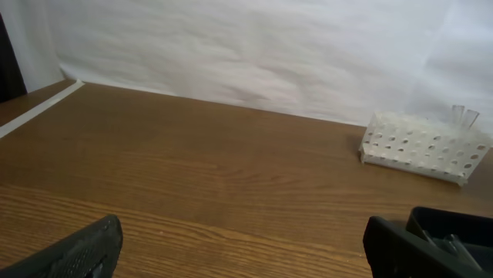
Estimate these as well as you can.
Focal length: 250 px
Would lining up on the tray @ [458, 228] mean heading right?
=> yes
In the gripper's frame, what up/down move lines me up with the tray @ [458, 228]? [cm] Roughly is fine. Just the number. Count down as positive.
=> 17
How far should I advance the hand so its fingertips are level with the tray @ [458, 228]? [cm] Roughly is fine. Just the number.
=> 17
